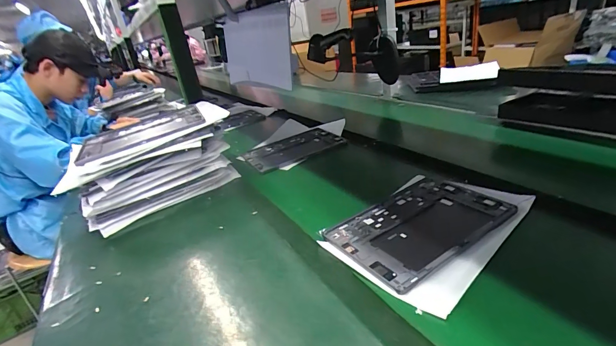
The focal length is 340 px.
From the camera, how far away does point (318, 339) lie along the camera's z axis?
36.2cm

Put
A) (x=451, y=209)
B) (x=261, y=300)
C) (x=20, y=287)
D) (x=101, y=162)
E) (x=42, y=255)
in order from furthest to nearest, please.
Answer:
(x=20, y=287) → (x=42, y=255) → (x=101, y=162) → (x=451, y=209) → (x=261, y=300)

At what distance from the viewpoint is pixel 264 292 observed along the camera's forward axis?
438 millimetres

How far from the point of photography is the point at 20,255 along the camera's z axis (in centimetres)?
122.0

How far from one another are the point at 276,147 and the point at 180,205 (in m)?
0.332

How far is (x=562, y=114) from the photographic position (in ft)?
2.512

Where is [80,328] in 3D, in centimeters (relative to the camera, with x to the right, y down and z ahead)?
(-30.9, 21.2, 45.8)

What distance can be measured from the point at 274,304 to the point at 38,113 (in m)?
1.212

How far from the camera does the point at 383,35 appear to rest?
1.175m

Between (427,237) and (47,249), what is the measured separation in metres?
1.279

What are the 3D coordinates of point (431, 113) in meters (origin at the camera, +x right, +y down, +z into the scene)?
(0.395, -0.190, 1.076)

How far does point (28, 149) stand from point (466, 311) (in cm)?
120.1

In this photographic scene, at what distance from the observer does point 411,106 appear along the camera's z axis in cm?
116.0

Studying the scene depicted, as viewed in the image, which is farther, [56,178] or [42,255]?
[42,255]

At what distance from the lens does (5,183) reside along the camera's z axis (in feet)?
3.564

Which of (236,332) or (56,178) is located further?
(56,178)

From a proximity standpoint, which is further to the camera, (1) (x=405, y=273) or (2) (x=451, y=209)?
(2) (x=451, y=209)

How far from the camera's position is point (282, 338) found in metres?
0.372

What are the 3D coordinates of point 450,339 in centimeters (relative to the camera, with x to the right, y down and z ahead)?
(14.5, 16.9, 34.1)

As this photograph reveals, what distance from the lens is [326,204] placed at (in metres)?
0.635

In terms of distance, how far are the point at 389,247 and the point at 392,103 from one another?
0.890 m

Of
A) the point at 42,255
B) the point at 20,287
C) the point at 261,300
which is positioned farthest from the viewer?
the point at 20,287

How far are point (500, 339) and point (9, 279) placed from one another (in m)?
1.918
